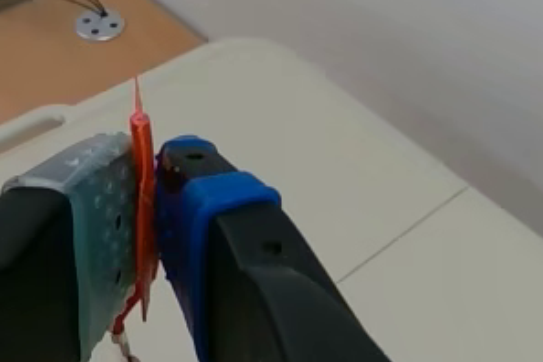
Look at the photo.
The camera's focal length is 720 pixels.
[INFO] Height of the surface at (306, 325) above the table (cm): 37.3
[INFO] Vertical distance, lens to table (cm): 43.9
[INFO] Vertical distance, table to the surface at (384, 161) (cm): 0.0
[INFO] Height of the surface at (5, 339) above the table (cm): 36.0
